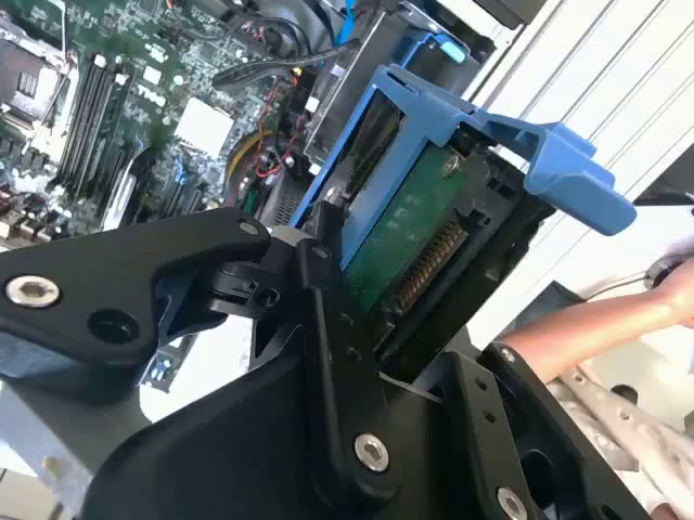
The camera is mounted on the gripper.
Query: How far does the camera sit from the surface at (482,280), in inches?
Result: 3.9 inches
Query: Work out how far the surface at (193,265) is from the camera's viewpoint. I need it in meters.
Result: 0.091 meters
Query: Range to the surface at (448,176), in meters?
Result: 0.109 meters
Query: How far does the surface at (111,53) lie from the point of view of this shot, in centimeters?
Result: 38.9 centimeters
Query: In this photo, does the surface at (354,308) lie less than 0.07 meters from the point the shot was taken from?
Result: no
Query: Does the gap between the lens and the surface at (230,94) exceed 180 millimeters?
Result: yes
